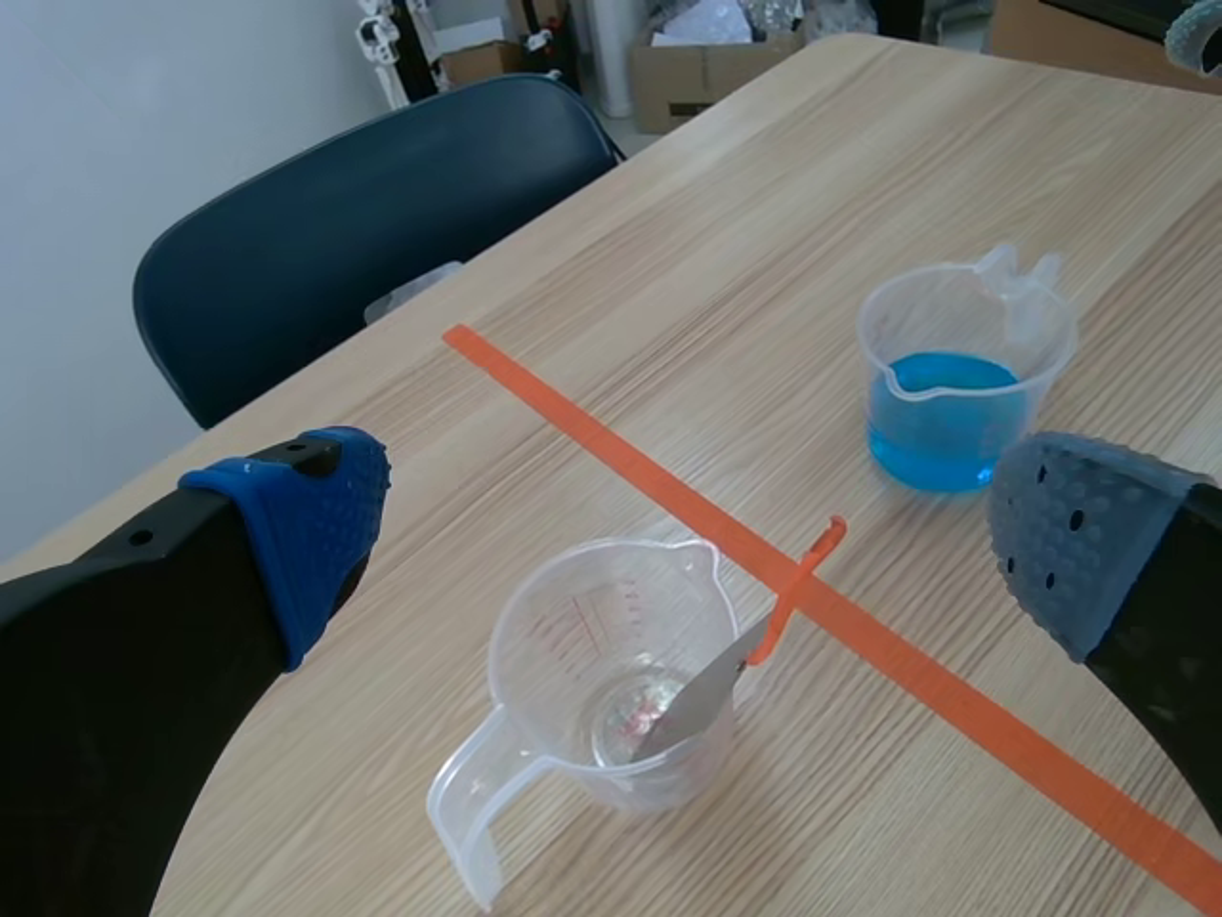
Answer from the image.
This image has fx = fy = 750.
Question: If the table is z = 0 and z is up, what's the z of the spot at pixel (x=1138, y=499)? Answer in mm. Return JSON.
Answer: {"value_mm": 260}

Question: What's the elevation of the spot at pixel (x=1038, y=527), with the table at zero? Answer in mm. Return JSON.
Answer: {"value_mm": 245}

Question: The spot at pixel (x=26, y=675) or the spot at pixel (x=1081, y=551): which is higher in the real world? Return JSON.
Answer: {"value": "spot at pixel (x=26, y=675)"}

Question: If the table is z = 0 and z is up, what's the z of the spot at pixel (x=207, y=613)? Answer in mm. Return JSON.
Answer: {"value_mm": 273}

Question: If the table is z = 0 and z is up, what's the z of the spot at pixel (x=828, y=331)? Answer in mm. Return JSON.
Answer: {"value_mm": 0}

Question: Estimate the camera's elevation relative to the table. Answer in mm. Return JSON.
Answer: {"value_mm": 333}

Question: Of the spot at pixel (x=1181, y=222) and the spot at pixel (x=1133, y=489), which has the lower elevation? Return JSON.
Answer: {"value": "spot at pixel (x=1181, y=222)"}

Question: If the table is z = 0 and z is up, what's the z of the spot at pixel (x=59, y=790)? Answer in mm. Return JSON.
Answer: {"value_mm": 280}

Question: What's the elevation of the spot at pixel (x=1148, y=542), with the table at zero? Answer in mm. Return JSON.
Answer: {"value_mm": 257}

